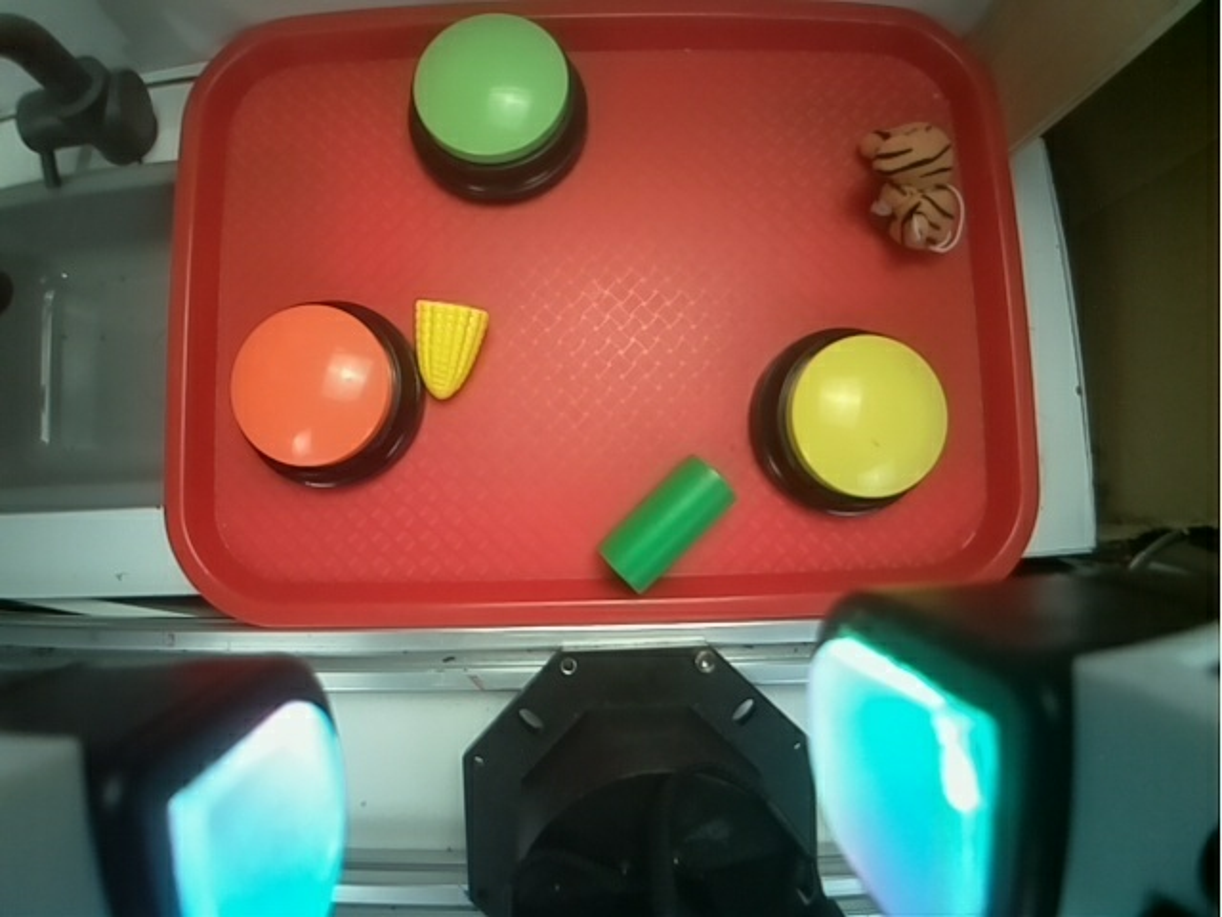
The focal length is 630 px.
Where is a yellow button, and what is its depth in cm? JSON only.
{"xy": [867, 402], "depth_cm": 26.1}
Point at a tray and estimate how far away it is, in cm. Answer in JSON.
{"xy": [707, 237], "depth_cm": 30.5}
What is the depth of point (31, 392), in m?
0.296
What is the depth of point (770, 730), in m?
0.260
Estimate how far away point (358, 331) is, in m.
0.264
